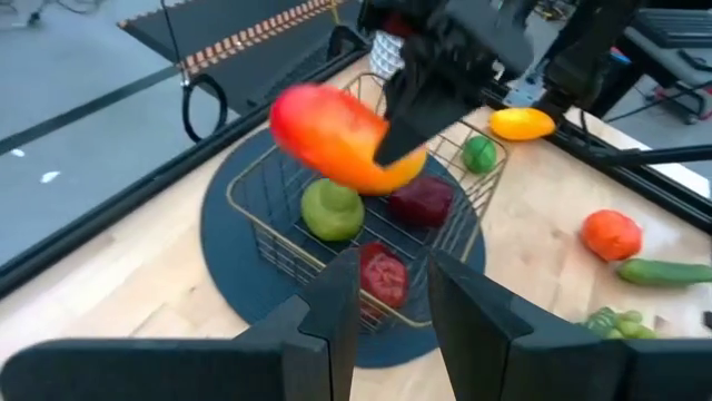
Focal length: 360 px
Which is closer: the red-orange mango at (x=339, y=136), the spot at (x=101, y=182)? red-orange mango at (x=339, y=136)
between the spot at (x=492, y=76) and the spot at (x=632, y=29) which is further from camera spot at (x=632, y=29)
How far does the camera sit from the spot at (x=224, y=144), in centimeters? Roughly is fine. 50
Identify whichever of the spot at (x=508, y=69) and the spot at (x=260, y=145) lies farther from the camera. spot at (x=260, y=145)
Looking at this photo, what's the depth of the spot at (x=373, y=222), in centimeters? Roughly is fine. 49
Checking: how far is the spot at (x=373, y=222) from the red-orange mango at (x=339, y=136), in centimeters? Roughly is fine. 24
